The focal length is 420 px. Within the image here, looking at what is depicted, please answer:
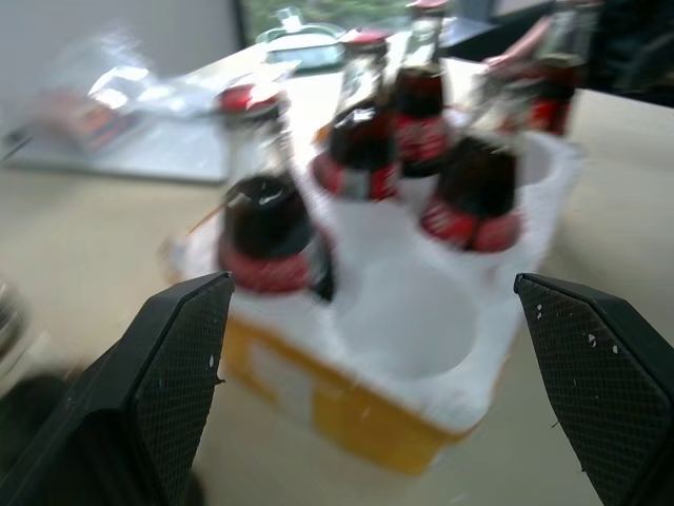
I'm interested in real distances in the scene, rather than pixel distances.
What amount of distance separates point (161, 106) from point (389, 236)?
0.389m

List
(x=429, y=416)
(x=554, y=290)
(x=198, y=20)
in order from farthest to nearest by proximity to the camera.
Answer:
(x=198, y=20)
(x=429, y=416)
(x=554, y=290)

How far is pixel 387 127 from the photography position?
0.242 meters

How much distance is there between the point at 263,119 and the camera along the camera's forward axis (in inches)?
6.44

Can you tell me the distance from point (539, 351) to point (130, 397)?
8.3cm

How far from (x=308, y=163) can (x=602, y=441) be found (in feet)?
0.760

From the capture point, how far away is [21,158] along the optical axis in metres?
0.443

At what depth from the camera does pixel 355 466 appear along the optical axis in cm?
22.7

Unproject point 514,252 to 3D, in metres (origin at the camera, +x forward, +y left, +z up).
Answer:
(0.227, -0.097, 0.002)

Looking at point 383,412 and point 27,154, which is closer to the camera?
point 383,412

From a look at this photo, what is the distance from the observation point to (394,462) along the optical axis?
8.37 inches

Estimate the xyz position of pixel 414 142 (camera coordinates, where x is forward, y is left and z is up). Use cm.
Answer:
(30.1, -5.6, 8.2)

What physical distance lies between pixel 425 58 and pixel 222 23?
0.699m

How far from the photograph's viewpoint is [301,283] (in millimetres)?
207

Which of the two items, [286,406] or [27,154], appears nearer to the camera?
[286,406]

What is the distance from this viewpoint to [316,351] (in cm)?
17.7

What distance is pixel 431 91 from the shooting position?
29.1 centimetres

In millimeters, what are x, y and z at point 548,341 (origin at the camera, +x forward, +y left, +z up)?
(89, -46, -19)

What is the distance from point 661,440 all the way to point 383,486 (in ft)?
0.624

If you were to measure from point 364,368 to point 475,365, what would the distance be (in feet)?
0.156

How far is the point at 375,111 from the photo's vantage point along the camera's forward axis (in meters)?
0.234

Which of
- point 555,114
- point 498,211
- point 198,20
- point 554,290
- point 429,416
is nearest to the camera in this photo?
point 554,290
